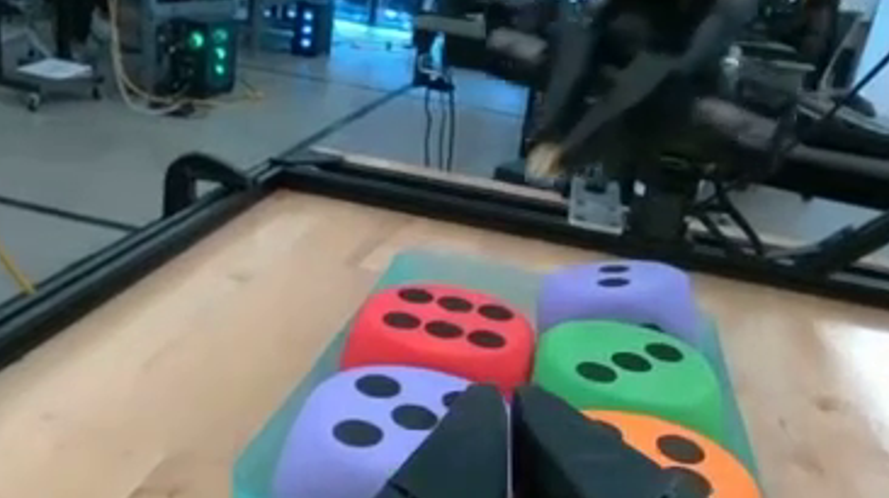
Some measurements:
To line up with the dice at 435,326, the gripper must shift left.
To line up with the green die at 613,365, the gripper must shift right.
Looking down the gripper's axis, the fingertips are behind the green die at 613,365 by twenty-one centimetres.
